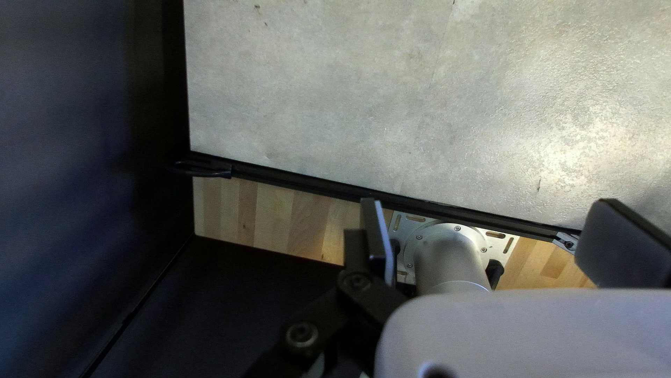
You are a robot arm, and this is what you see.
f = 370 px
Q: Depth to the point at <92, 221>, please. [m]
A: 0.579 m.
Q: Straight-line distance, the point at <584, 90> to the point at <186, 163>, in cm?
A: 51.0 cm.
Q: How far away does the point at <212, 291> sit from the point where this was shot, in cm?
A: 87.2 cm.
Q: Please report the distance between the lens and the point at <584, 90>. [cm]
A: 42.4 cm.
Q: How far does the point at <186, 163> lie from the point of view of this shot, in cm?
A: 51.5 cm.
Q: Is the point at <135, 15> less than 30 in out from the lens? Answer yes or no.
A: Yes.
